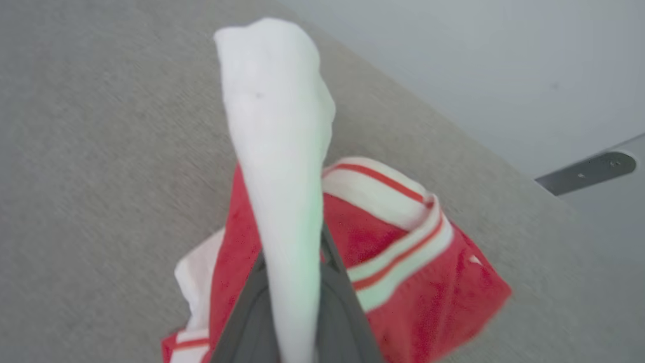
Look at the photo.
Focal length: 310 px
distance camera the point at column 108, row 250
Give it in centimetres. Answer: I'd say 18 centimetres.
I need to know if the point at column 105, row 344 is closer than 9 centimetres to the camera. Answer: no
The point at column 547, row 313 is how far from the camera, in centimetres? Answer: I'd estimate 24 centimetres.
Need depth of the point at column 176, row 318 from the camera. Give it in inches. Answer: Depth: 7 inches.
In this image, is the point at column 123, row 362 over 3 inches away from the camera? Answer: yes
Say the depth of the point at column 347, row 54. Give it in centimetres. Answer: Approximately 27 centimetres.
